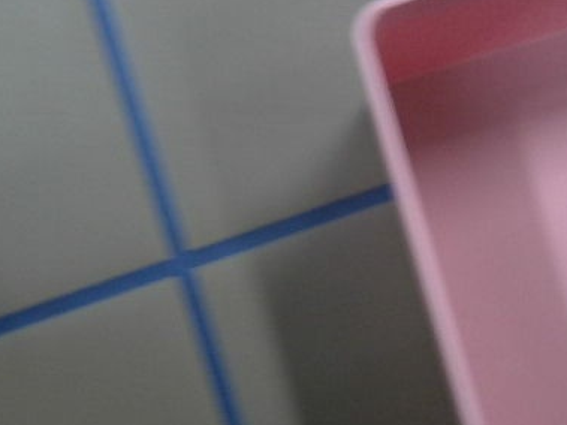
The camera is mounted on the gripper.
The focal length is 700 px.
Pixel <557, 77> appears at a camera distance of 0.367m.
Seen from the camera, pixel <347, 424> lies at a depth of 0.368m.
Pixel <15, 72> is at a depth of 0.396m.
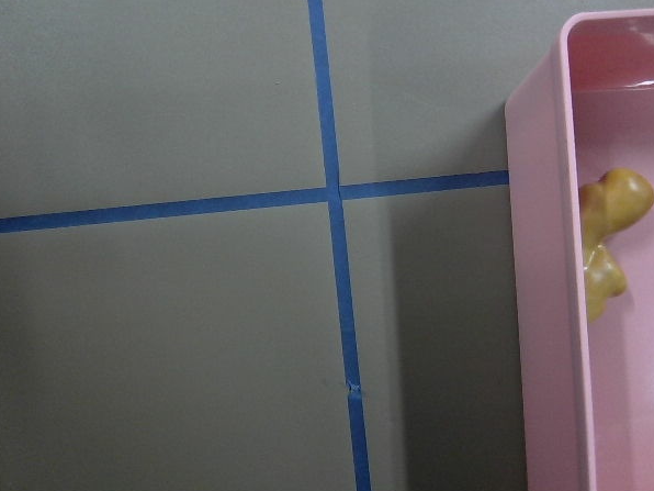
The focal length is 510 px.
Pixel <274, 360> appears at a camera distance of 0.348m.
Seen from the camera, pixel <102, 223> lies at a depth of 0.347m.
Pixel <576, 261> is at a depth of 0.247m.
